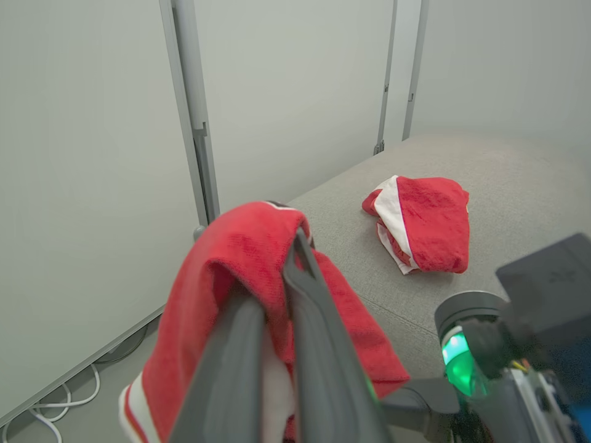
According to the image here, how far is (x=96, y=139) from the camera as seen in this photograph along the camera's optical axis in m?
0.529

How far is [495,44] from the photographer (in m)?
1.152

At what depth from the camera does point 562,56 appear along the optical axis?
1.043m

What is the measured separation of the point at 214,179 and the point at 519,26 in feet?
4.096

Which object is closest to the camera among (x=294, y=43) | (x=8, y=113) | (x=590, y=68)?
(x=8, y=113)

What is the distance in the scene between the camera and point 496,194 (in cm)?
62.0

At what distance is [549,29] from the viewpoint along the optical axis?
1.032 metres

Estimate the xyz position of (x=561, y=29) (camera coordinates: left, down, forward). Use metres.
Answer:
(-0.936, -0.674, 1.013)

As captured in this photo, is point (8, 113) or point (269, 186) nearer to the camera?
point (8, 113)

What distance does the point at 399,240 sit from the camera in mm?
410

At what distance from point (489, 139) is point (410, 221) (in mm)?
782

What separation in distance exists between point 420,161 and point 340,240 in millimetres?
427

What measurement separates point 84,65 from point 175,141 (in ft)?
0.717

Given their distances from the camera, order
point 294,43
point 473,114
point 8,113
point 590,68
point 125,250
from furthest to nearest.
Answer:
point 473,114 → point 590,68 → point 294,43 → point 125,250 → point 8,113

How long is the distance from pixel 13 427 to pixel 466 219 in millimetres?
933

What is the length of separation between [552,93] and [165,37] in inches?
52.97

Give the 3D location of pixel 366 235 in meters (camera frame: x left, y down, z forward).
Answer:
(-0.119, 0.023, 0.507)

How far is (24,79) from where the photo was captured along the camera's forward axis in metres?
0.422

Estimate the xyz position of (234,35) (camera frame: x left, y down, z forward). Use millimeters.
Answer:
(145, -444, 691)

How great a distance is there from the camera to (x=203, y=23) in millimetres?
623

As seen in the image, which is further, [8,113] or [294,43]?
[294,43]

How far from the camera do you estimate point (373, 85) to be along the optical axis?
134.1 cm
